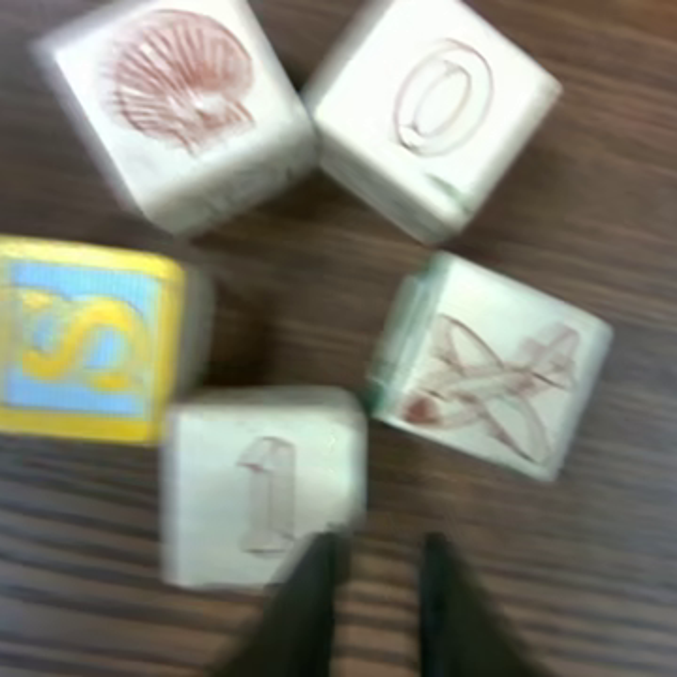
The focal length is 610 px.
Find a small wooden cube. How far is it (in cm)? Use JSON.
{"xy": [177, 94], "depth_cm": 9.3}
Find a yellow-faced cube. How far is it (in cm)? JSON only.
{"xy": [72, 313], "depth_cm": 9.3}
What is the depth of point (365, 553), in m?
0.130
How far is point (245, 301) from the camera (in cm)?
12.5
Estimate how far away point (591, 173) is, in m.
0.131
